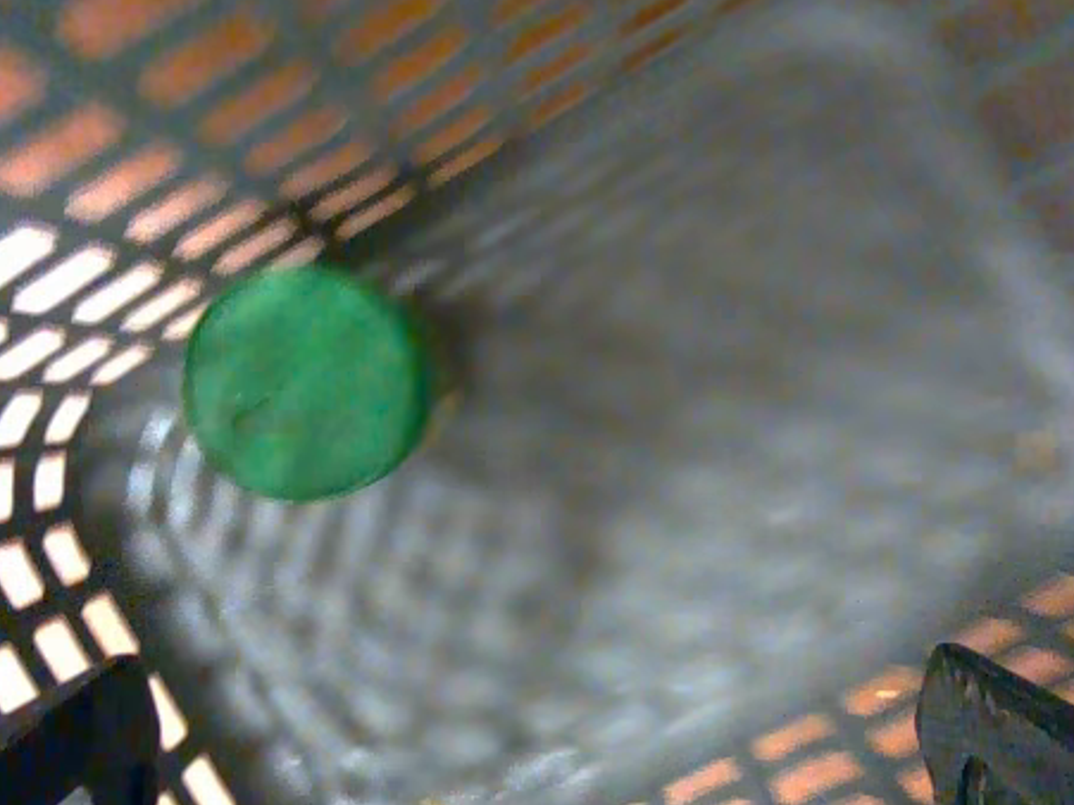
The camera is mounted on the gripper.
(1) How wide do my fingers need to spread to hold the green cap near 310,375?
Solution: The real width of the green cap near 310,375 is roughly 0.069 metres.
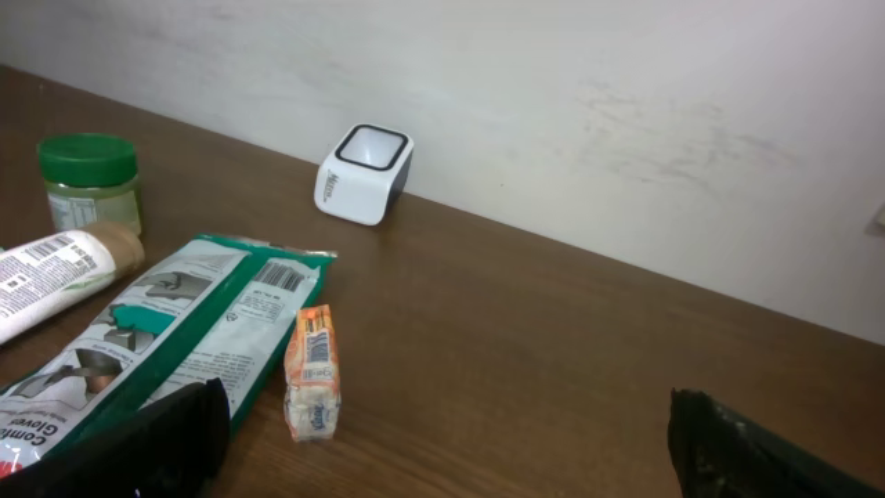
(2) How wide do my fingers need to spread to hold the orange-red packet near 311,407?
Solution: The real width of the orange-red packet near 311,407 is roughly 0.031 metres.
